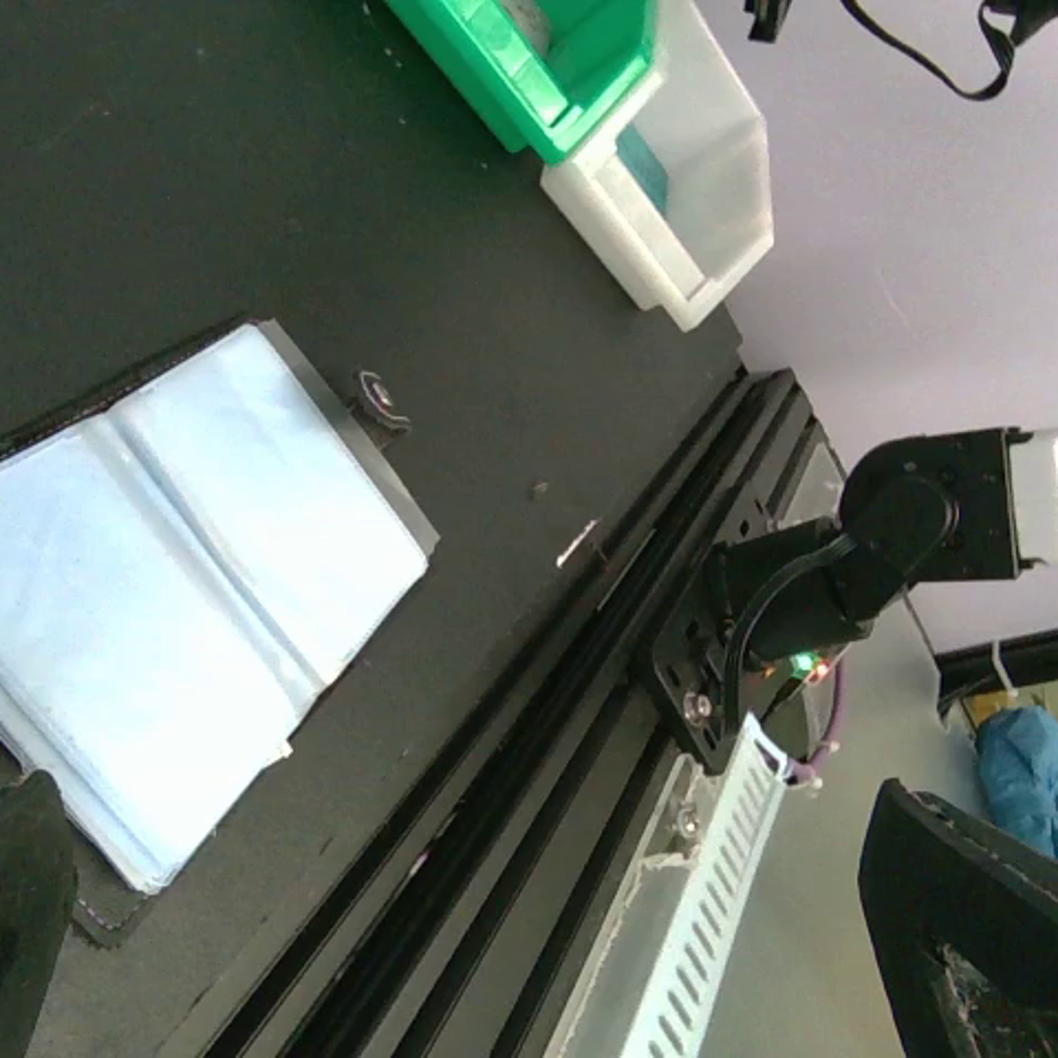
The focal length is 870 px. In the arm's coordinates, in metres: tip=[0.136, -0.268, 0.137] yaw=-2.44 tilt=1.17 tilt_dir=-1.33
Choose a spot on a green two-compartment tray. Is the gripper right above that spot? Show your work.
Green two-compartment tray: pixel (541, 100)
Going straight down, the gripper lands at: (6, 916)
Offset right in the picture ≈ 0.130 m
Offset up in the picture ≈ 0.358 m
Picture right, in the arm's axes = (cos(yaw), sin(yaw)) = (cos(-2.44), sin(-2.44)) = (-0.764, -0.645)
Picture up, in the arm's axes = (-sin(yaw), cos(yaw)) = (0.645, -0.764)
Move = offset right × picture right + offset up × picture up = 0.130 × (-0.764, -0.645) + 0.358 × (0.645, -0.764) = (0.132, -0.357) m
New position = tip + move = (0.136, -0.268) + (0.132, -0.357) = (0.268, -0.625) m
Length of the move = √(0.132² + (-0.357)²) = 0.381 m
Lined up (within 0.02 m)? 0.381 ≥ 0.02, so no
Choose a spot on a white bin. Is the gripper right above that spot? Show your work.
White bin: pixel (684, 254)
Going straight down, the gripper lands at: (6, 916)
Offset right in the picture ≈ 0.241 m
Offset up in the picture ≈ 0.341 m
Picture right, in the arm's axes = (cos(yaw), sin(yaw)) = (cos(-2.44), sin(-2.44)) = (-0.764, -0.645)
Picture up, in the arm's axes = (-sin(yaw), cos(yaw)) = (0.645, -0.764)
Move = offset right × picture right + offset up × picture up = 0.241 × (-0.764, -0.645) + 0.341 × (0.645, -0.764) = (0.036, -0.416) m
New position = tip + move = (0.136, -0.268) + (0.036, -0.416) = (0.172, -0.684) m
Length of the move = √(0.036² + (-0.416)²) = 0.418 m
Lined up (within 0.02 m)? 0.418 ≥ 0.02, so no
